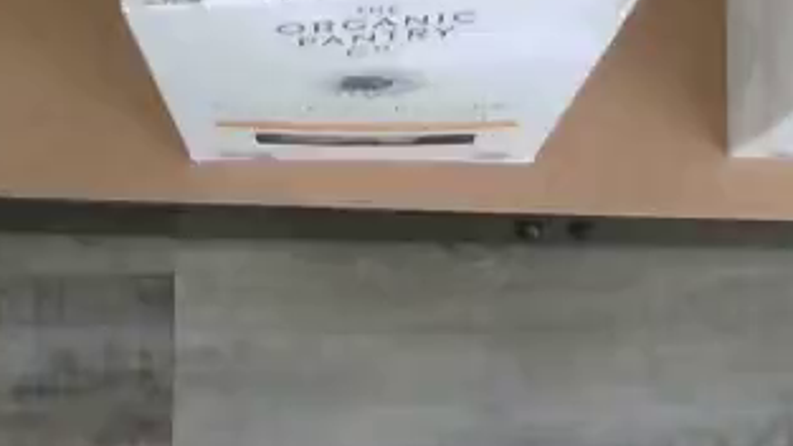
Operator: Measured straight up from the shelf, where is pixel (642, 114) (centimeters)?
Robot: 0.0
